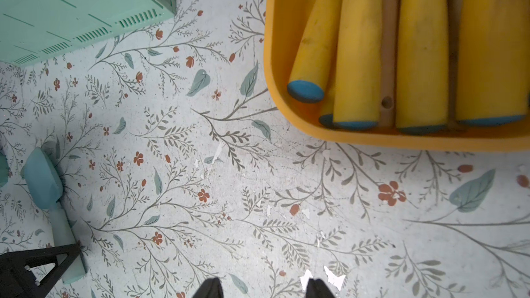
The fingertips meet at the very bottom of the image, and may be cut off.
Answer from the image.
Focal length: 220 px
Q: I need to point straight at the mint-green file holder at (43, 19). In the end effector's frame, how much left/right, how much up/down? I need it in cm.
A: Left: 24.9 cm, up: 12.0 cm
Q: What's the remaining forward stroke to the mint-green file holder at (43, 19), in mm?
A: About 217 mm
